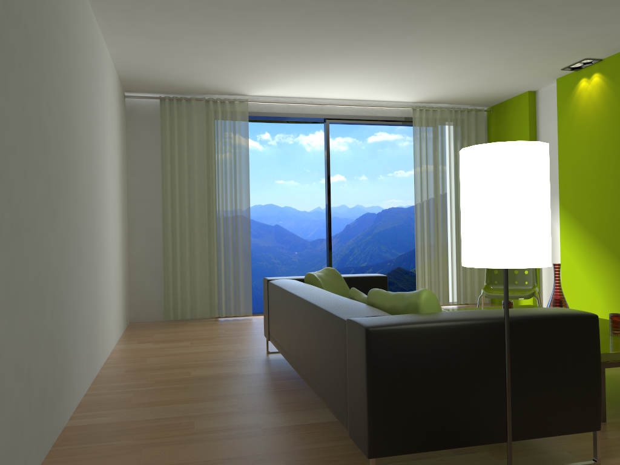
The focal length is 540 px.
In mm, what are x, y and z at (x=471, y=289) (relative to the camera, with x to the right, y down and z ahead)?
(2118, 743, 7046)

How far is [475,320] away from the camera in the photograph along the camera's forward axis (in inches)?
81.1

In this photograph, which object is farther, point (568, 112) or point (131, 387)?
point (568, 112)

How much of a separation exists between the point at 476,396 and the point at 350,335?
1.73 ft

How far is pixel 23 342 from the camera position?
6.88 ft

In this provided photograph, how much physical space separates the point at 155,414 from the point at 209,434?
0.47 m

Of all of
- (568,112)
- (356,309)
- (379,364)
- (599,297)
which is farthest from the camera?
(568,112)

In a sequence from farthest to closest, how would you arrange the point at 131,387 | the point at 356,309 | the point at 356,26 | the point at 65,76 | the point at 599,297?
the point at 599,297, the point at 356,26, the point at 131,387, the point at 65,76, the point at 356,309

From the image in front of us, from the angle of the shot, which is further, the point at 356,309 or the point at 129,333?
the point at 129,333

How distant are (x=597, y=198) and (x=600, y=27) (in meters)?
1.71

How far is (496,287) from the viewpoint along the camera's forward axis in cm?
514

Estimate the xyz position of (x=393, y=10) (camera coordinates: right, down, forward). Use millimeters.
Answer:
(628, -1663, 4023)

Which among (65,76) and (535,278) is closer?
(65,76)

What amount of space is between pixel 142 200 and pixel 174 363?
2671 mm

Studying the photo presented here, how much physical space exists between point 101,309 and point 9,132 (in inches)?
93.5

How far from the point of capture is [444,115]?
6.99m

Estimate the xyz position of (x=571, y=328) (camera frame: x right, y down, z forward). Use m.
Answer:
(1.05, 0.38, 2.15)

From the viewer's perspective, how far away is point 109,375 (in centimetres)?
380

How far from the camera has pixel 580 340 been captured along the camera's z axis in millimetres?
2156

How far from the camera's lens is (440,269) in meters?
6.95

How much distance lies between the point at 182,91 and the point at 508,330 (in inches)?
205

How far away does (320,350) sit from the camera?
2626 millimetres

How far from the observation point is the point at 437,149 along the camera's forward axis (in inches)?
274
